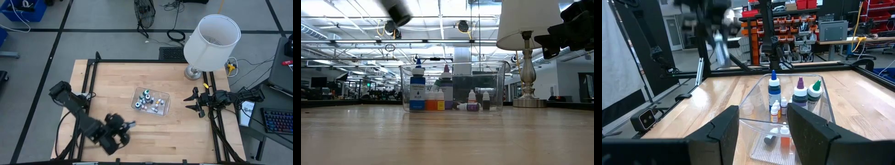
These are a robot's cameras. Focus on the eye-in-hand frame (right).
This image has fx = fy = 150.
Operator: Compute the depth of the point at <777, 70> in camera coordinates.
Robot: about 75.9 cm
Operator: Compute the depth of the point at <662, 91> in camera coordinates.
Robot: about 270.2 cm
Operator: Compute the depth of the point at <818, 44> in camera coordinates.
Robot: about 218.8 cm
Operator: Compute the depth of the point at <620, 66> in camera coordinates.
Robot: about 184.4 cm
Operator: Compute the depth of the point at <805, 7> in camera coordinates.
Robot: about 201.7 cm
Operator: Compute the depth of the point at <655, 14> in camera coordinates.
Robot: about 261.0 cm
